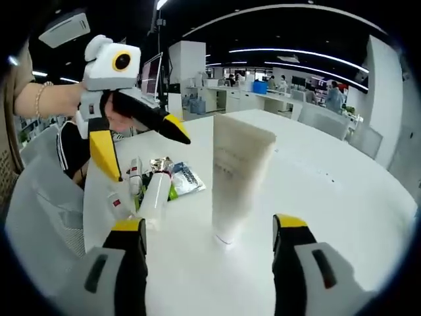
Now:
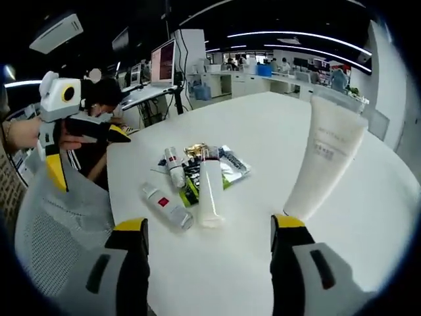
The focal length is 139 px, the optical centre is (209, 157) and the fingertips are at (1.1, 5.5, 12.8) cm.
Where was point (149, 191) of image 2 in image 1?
[109, 193]
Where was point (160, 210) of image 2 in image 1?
[113, 209]
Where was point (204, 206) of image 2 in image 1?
[142, 211]
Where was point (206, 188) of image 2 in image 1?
[148, 197]
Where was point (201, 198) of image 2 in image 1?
[142, 205]
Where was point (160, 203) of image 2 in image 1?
[114, 203]
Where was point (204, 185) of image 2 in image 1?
[147, 193]
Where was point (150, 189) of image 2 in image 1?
[110, 192]
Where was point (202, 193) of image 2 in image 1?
[143, 201]
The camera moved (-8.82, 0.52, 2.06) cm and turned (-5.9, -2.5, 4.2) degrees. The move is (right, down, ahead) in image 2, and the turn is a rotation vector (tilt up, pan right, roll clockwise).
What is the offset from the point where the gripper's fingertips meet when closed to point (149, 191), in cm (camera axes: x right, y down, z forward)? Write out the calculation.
Match in image 1: (109, 193)
Lens distortion: too large to triangulate
Depth by eye: about 22.7 cm
Right of the camera: about -10.7 cm
Down from the camera: about 6.1 cm
Offset = (right, down, depth) - fingertips = (-10.7, 6.1, 22.7) - (1.1, 5.5, 12.8) = (-11.8, 0.6, 9.9) cm
Between the fingers? no
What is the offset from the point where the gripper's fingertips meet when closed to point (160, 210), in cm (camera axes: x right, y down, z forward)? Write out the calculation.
Match in image 1: (113, 209)
Lens distortion: too large to triangulate
Depth by eye: about 19.9 cm
Right of the camera: about -7.8 cm
Down from the camera: about 8.4 cm
Offset = (right, down, depth) - fingertips = (-7.8, 8.4, 19.9) - (1.1, 5.5, 12.8) = (-8.9, 2.9, 7.1) cm
Between the fingers? no
